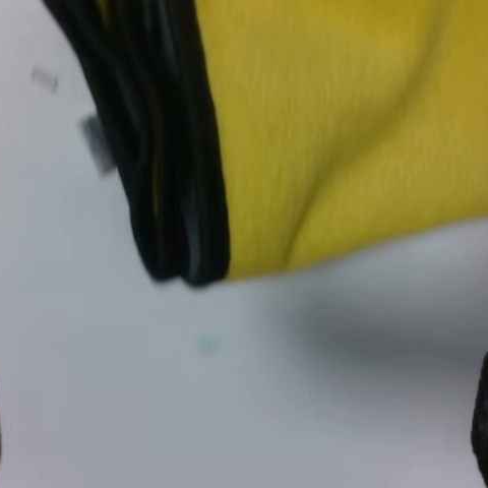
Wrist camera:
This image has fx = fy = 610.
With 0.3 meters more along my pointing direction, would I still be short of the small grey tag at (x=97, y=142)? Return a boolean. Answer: False
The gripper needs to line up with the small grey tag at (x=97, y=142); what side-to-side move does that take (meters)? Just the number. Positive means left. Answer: 0.048
